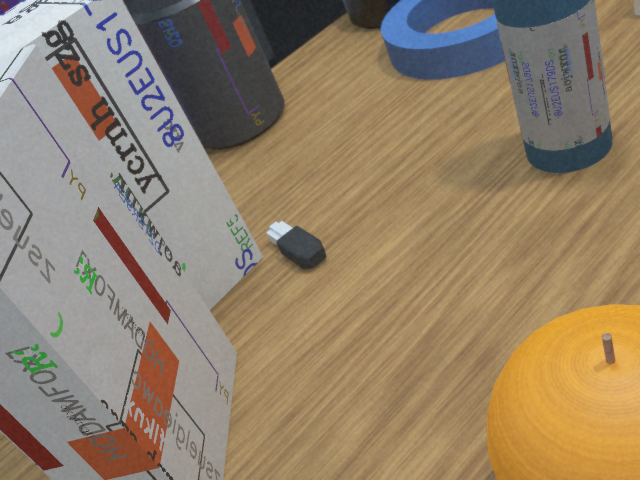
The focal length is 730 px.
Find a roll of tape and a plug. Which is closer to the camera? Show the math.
Roll of tape: pixel (440, 48), depth: about 48.2 cm
Plug: pixel (297, 245), depth: about 39.7 cm
Comparison: 39.7 < 48.2
Answer: plug
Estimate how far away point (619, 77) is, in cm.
42.8
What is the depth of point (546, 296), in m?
0.33
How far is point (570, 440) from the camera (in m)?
0.19
